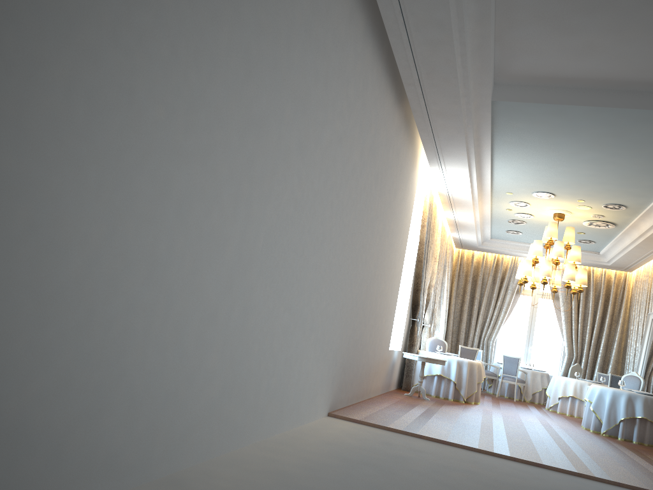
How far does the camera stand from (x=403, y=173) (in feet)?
29.3

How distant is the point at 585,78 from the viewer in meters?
7.01

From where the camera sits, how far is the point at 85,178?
2.35m

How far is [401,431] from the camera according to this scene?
20.8 ft

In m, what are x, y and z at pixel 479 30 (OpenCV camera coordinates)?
(1.59, -2.23, 5.89)

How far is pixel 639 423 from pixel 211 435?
28.6 ft

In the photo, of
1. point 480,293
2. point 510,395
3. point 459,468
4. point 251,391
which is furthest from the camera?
point 480,293

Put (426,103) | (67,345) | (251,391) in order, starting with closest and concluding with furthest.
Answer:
(67,345)
(251,391)
(426,103)

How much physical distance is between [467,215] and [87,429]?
1146 cm

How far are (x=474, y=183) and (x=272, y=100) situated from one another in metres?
7.45

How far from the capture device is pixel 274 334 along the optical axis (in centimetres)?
463

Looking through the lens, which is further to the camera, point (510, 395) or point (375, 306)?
point (510, 395)

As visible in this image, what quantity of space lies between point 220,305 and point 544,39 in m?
4.94

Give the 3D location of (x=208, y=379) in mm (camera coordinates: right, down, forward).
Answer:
(-760, 866, 3633)

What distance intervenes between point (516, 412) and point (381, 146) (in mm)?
6796

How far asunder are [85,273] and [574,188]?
9.95 meters

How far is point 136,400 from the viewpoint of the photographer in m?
2.91

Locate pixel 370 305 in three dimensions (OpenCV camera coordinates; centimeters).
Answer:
(61, 86, 795)

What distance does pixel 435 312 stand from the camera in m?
14.2

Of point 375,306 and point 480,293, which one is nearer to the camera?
point 375,306

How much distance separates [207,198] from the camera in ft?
10.9

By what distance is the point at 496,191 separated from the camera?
1164 centimetres

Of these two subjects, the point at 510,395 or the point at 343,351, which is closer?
the point at 343,351
